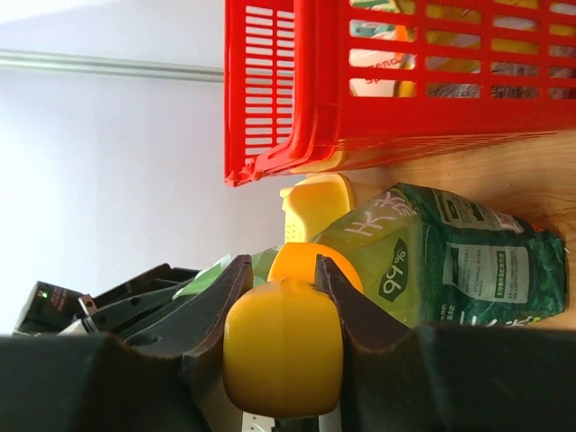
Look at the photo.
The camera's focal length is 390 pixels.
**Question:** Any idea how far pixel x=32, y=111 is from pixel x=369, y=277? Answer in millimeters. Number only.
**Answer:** 974

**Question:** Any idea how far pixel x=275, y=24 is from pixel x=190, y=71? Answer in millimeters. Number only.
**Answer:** 446

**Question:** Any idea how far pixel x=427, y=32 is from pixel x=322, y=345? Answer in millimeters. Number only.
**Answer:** 212

